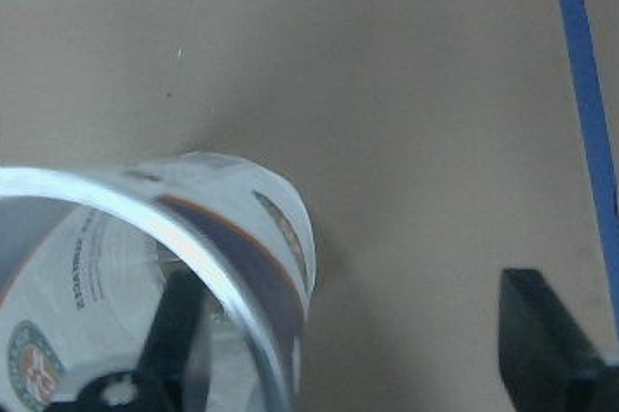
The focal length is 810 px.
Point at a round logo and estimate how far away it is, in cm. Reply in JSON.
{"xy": [33, 362], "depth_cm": 20.2}
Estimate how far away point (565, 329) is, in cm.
12.9
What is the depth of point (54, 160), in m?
0.33
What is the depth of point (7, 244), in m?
0.20
